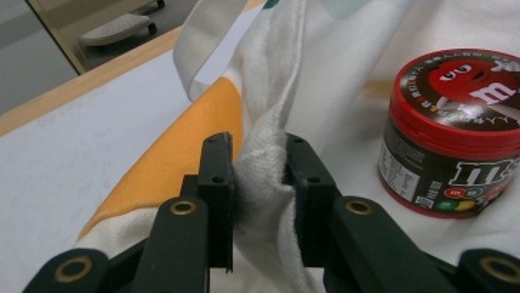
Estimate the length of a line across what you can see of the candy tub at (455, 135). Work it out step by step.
Real span: about 9.2 cm
Edges: (451, 50), (451, 217)
Span in pixels = 217 - 50 = 167 px
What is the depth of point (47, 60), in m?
1.246
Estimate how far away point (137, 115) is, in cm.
32.3
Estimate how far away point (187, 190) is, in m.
0.085
